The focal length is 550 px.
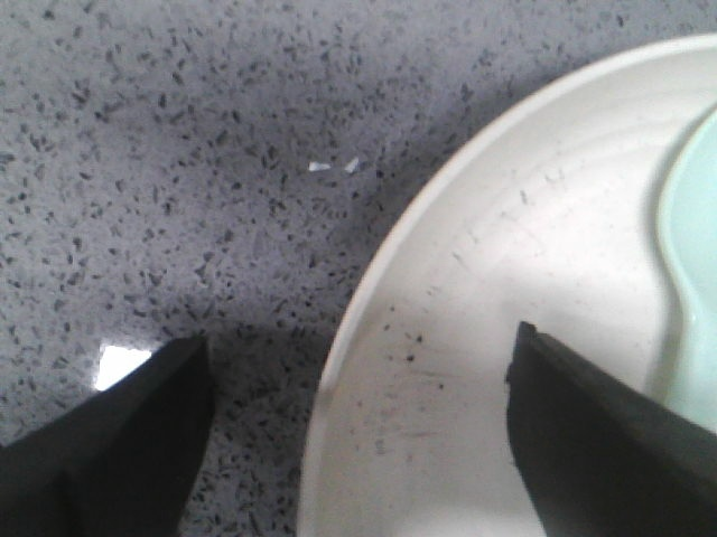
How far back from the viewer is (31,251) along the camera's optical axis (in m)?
0.124

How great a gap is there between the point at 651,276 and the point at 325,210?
0.083 metres

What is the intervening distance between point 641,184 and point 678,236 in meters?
0.015

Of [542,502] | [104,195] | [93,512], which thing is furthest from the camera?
[104,195]

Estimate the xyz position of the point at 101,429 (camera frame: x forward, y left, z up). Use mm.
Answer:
(79, 37, -26)

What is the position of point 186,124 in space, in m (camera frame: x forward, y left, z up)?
(0.129, 0.040, 0.028)

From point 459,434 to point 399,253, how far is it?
0.052m

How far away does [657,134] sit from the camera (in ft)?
0.435

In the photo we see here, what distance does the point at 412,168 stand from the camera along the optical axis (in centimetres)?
13.5

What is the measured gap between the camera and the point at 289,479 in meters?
0.127

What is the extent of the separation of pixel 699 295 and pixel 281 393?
0.101 meters

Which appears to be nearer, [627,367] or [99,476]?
[99,476]

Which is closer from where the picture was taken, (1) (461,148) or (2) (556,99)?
(2) (556,99)

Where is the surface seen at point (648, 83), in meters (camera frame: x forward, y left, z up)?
(0.120, -0.063, 0.035)

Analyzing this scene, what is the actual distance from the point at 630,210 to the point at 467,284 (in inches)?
1.79

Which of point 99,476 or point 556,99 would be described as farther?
point 556,99

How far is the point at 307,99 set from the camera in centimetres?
13.2

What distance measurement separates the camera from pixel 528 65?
14.0 centimetres

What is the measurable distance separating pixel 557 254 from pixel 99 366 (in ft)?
0.361

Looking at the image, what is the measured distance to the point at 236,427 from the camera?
0.127 m

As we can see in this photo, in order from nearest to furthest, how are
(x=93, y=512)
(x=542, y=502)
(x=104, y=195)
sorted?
1. (x=93, y=512)
2. (x=542, y=502)
3. (x=104, y=195)

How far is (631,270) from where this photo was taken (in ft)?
0.451

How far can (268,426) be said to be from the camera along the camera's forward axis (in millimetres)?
128
